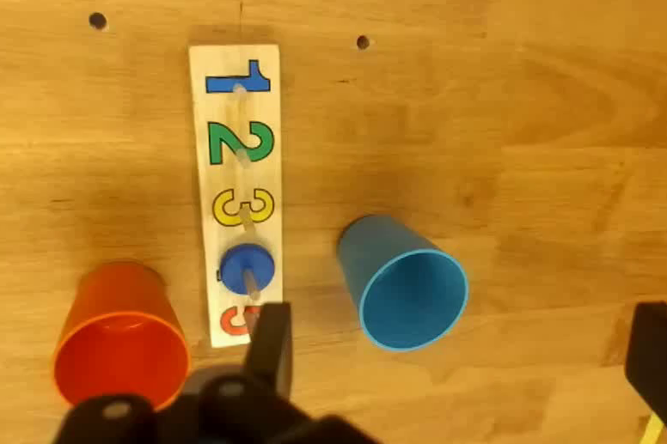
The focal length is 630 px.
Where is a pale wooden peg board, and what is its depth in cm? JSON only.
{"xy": [240, 124], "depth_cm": 40.1}
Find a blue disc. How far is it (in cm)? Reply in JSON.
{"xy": [244, 260], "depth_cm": 43.3}
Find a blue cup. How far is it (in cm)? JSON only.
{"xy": [413, 299], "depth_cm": 46.2}
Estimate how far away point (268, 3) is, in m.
0.381
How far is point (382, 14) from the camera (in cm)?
40.5
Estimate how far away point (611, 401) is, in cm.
65.8
